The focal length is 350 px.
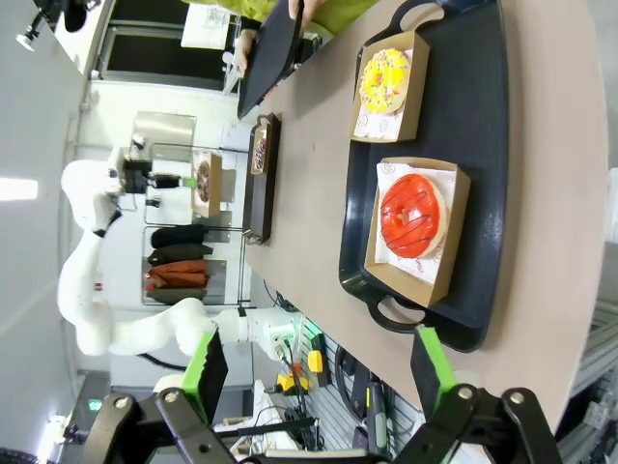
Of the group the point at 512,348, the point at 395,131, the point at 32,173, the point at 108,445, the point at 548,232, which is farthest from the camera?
the point at 32,173

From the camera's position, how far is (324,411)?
93.2 cm

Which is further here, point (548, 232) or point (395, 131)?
point (395, 131)

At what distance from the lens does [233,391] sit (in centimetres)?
463.3

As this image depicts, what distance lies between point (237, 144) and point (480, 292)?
14.136ft

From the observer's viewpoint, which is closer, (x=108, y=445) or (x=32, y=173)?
(x=108, y=445)

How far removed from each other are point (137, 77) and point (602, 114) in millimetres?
4695

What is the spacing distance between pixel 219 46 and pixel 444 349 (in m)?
3.235

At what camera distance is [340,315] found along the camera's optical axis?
58.9cm

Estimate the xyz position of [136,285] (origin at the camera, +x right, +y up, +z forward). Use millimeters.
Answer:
(-2264, -600, 4146)

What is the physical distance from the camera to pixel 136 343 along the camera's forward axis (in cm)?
98.1

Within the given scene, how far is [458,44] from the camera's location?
338 millimetres

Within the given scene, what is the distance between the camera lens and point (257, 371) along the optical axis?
14.807 ft

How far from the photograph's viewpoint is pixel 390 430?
634 millimetres

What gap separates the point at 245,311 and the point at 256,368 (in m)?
3.803

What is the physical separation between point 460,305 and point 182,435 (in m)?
0.325

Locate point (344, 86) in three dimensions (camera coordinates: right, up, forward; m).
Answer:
(0.063, 0.286, 0.610)

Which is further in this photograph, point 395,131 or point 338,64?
point 338,64

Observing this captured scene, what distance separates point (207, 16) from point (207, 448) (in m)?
3.503

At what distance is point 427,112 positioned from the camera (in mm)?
393

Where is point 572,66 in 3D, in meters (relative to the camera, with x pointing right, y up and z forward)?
(0.224, 0.148, 0.212)

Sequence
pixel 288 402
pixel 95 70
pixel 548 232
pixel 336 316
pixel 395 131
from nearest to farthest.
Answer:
pixel 548 232
pixel 395 131
pixel 336 316
pixel 288 402
pixel 95 70

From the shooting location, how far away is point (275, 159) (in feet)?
3.168
